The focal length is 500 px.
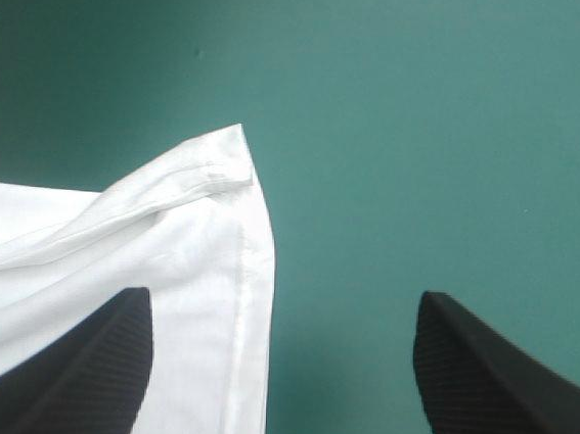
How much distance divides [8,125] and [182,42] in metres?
0.12

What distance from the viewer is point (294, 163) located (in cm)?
29.9

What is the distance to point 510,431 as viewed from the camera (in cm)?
8.0

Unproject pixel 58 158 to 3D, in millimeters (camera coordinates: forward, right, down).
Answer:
(297, -137, -35)

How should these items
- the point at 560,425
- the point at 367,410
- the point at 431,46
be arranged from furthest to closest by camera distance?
the point at 431,46, the point at 367,410, the point at 560,425

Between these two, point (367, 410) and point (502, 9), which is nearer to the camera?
point (367, 410)

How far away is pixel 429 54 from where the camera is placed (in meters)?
0.32

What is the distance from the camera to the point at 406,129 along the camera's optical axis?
304mm

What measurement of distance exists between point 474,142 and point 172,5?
0.683 feet

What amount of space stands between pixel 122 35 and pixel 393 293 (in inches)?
9.05

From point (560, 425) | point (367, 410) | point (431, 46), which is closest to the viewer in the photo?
point (560, 425)

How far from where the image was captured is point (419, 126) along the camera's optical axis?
1.000 feet

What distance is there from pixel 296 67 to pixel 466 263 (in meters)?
0.15

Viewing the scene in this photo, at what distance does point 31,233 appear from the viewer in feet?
0.93

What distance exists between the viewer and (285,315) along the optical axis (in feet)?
0.92

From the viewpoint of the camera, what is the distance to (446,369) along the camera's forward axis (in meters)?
0.10

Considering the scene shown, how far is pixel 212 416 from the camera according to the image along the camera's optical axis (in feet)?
0.87

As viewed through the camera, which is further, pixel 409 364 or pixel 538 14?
pixel 538 14

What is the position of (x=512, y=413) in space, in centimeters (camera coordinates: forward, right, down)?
(7.9, 3.4, 3.0)

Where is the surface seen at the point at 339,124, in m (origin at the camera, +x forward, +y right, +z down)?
(0.305, 0.030, -0.057)

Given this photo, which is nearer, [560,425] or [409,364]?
[560,425]

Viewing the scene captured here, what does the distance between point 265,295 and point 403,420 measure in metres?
0.10

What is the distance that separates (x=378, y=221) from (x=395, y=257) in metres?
0.02
